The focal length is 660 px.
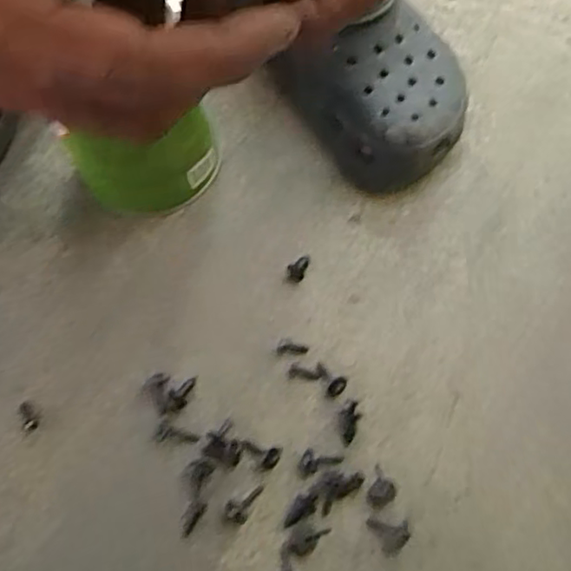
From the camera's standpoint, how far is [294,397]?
441 mm

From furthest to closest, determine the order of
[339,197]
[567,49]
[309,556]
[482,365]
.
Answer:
[567,49], [339,197], [482,365], [309,556]

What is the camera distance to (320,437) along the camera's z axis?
42.9 cm

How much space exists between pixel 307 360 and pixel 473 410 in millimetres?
114

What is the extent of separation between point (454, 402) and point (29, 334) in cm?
29.5

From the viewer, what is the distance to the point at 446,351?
447 millimetres

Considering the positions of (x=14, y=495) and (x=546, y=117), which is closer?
(x=14, y=495)

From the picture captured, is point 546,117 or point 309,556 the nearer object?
point 309,556

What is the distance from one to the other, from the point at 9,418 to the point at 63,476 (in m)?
0.06

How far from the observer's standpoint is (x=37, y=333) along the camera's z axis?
46.4 centimetres

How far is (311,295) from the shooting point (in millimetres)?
467

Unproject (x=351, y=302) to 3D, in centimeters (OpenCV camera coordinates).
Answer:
(4.7, 1.2, 46.4)

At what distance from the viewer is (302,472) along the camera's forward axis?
421 mm

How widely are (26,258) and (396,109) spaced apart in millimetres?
290

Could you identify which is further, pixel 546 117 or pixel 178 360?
pixel 546 117

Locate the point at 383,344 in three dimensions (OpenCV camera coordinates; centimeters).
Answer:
(6.7, 4.1, 44.9)

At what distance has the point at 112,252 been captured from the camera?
0.48 m

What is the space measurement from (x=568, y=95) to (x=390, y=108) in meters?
0.16

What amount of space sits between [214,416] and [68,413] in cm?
9.7

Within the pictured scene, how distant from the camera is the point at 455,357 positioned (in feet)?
1.46

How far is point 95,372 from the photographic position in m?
0.45

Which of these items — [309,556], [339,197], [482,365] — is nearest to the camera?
[309,556]

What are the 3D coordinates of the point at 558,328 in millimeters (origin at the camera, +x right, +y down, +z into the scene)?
(190, 30, 452)
